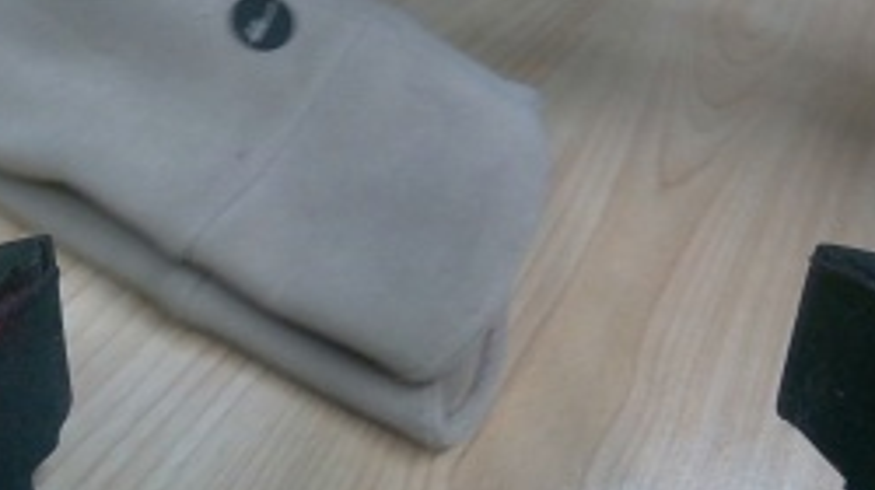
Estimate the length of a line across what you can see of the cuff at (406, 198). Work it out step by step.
True size ≈ 5.6 cm
Edge pixels: (281, 143), (528, 251)
Size in pixels = √((528 − 281)² + (251 − 143)²) = 270 px
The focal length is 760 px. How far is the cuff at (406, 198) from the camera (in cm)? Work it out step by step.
Distance from the camera = focal length × true size / size in pixels = 760 × 5.6 / 270 = 15.8 cm
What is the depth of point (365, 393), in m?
0.149
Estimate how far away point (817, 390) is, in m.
0.084
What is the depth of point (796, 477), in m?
0.149
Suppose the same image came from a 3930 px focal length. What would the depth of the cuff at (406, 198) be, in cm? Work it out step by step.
Distance from the camera = focal length × true size / size in pixels = 3930 × 5.6 / 270 = 81.5 cm
